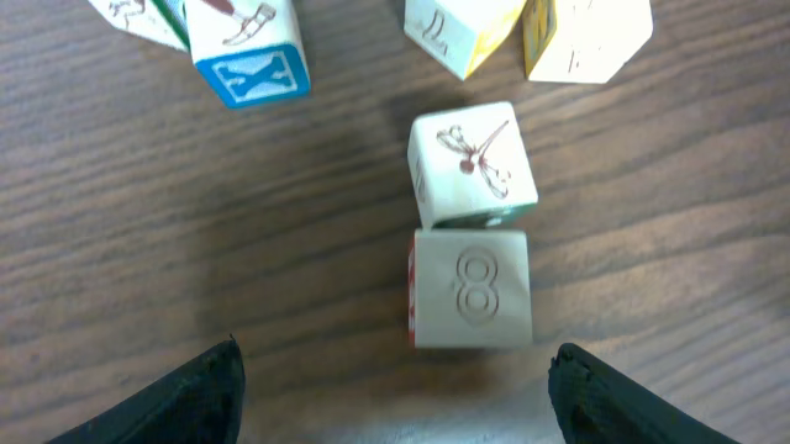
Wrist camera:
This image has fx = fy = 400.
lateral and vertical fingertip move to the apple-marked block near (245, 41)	left 1.7 inches, up 2.7 inches
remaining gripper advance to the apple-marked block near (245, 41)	2.3 inches
